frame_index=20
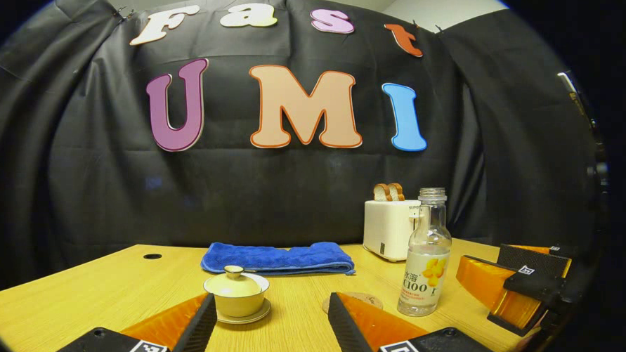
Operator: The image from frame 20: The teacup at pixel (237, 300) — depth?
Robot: about 0.212 meters
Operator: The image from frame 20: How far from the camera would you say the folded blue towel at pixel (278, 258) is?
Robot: about 0.435 meters
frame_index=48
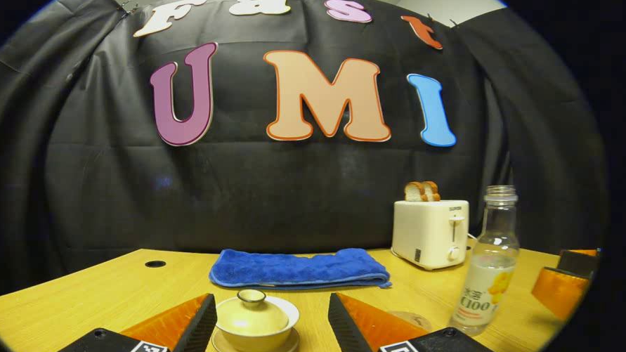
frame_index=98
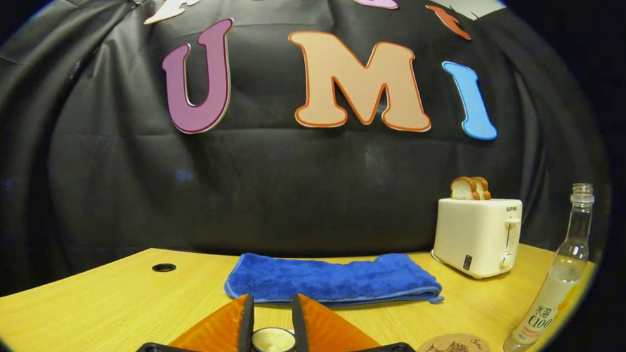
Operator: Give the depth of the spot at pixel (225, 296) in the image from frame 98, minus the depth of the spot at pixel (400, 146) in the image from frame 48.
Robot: -0.346 meters
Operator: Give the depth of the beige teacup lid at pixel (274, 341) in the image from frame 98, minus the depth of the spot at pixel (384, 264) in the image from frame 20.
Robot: -0.392 meters
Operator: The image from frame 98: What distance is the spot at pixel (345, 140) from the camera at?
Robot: about 0.500 meters
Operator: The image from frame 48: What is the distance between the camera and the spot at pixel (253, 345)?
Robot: about 0.138 meters
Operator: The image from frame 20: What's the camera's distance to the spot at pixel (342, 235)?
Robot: about 0.691 meters
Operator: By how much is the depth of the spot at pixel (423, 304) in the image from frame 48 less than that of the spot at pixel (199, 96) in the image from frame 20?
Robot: 0.340 meters
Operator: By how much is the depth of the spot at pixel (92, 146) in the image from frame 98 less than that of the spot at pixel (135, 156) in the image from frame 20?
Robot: 0.152 meters
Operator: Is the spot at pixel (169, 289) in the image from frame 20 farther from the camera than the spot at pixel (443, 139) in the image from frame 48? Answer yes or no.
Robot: no
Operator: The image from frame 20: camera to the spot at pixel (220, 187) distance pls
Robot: about 0.624 meters
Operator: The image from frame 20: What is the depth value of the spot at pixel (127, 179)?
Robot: about 0.558 meters
